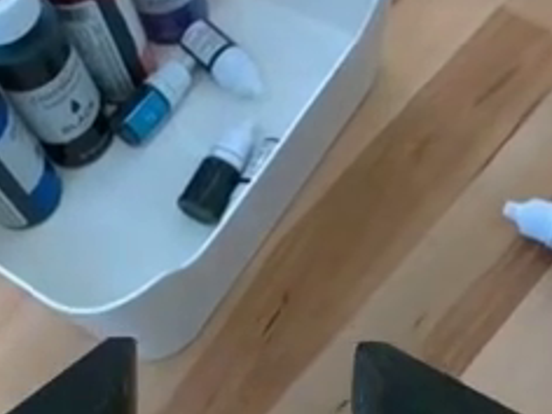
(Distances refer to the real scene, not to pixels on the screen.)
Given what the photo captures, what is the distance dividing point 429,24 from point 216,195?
13.6 cm

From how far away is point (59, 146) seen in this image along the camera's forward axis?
33.1 cm

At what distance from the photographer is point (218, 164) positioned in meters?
0.321

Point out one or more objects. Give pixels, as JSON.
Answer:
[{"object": "white tray", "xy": [134, 265]}]

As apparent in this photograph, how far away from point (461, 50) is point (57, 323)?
0.220 metres

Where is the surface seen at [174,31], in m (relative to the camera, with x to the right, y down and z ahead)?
(-0.050, -0.084, 0.365)

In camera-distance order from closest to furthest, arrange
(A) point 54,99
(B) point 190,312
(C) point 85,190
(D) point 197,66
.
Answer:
(B) point 190,312, (A) point 54,99, (C) point 85,190, (D) point 197,66

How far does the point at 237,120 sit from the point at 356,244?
81 mm

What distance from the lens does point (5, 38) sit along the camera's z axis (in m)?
0.278

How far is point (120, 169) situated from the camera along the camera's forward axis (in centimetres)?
34.5

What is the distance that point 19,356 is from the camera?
310 millimetres

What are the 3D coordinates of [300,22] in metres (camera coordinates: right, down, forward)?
(0.011, -0.088, 0.371)

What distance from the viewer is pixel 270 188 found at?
0.293m

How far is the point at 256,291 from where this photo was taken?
0.315m

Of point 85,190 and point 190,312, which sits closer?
point 190,312

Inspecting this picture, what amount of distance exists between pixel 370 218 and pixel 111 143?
12.4 cm

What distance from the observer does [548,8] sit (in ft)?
1.207

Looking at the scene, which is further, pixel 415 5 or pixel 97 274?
pixel 415 5
